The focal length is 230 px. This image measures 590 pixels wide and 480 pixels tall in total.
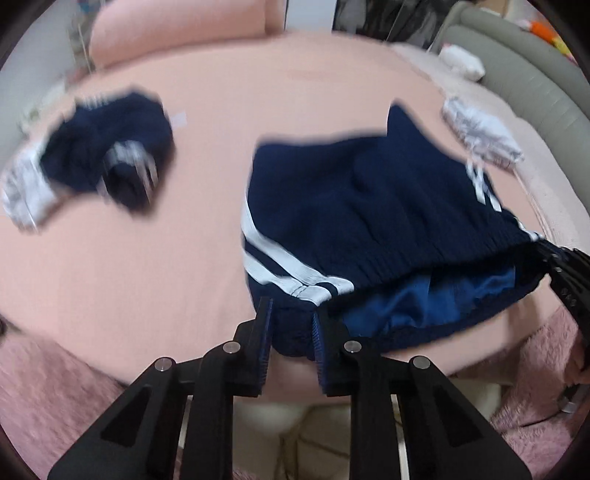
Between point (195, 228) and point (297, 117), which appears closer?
point (195, 228)

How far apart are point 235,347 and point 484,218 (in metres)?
0.259

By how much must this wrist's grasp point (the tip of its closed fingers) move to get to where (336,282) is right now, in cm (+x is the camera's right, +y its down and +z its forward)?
(3.1, -1.0, 2.2)

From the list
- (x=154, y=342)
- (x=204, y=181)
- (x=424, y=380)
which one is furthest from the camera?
(x=204, y=181)

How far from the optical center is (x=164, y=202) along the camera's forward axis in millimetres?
210

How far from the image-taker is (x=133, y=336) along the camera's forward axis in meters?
0.149

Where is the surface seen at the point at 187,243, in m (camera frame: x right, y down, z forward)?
(-0.093, -0.002, 0.190)

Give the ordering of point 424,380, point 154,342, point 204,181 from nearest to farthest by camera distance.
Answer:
point 424,380, point 154,342, point 204,181

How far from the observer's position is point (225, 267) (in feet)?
0.601

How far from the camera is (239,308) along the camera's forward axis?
167 millimetres

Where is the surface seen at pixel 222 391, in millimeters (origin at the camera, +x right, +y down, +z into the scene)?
(-21, 44, 56)

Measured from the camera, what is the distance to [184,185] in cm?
22.2

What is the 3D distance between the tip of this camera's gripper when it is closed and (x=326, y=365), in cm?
6.0

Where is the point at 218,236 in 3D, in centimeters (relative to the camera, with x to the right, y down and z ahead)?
(-6.4, -0.8, 19.6)

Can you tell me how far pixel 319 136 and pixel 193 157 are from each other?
0.540ft

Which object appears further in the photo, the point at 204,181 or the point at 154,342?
the point at 204,181

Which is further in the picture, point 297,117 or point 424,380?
point 297,117

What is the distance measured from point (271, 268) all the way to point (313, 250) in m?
0.034

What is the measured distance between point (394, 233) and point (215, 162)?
20.4 centimetres

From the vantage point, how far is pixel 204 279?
0.578ft

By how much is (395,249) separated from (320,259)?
0.060m

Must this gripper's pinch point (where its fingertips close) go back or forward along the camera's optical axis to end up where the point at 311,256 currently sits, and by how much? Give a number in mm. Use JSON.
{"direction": "forward", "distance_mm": 34}

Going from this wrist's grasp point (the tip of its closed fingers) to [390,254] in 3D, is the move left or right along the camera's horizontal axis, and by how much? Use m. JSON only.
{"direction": "right", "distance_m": 0.076}

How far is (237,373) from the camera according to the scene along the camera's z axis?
69 millimetres

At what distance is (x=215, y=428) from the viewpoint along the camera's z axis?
0.139 feet

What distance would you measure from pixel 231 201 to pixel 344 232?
0.115 meters

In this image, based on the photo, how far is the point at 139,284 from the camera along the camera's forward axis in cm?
17.1
